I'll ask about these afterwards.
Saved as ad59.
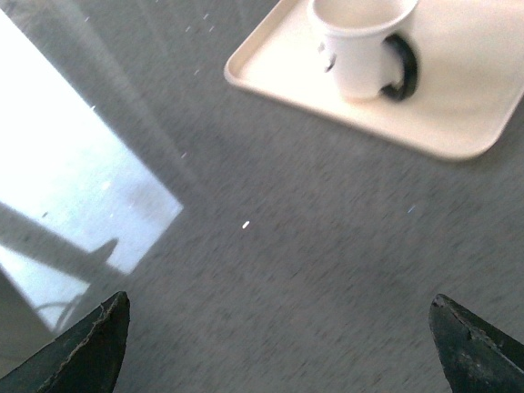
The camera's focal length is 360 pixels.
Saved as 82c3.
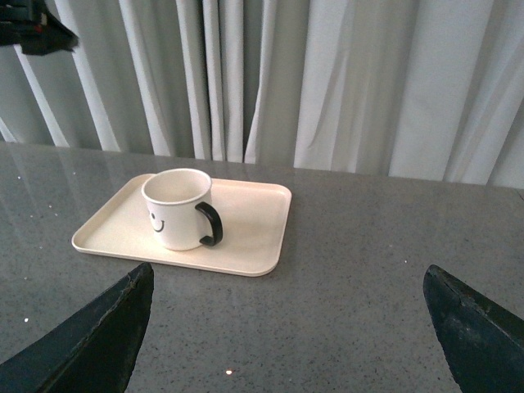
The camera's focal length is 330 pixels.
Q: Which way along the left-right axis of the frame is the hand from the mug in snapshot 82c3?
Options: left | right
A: right
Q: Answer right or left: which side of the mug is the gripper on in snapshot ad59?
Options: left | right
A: left
